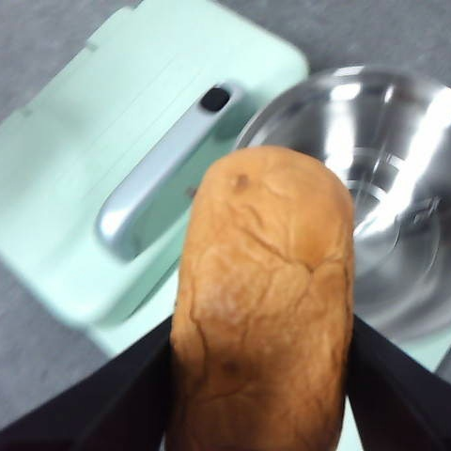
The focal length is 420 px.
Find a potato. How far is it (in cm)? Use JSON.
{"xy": [265, 301], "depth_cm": 9.7}
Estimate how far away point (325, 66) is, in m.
0.429
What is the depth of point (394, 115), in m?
0.249
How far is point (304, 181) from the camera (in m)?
0.109
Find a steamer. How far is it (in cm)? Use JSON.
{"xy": [411, 197], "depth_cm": 26.0}
